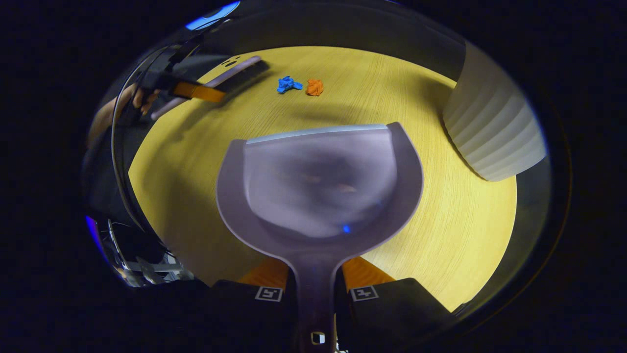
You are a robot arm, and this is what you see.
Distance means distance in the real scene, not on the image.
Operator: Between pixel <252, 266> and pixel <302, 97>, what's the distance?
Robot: Roughly 28.8 centimeters.
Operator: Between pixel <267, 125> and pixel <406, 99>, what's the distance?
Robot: Roughly 23.7 centimeters.
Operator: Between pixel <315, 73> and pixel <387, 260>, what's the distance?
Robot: Roughly 36.7 centimeters.
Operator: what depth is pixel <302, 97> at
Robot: Roughly 22.3 centimeters.
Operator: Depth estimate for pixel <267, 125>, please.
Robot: Roughly 21.3 centimeters.
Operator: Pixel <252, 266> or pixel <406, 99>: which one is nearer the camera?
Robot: Pixel <252, 266>.
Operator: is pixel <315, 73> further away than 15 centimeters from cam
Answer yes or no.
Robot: Yes.
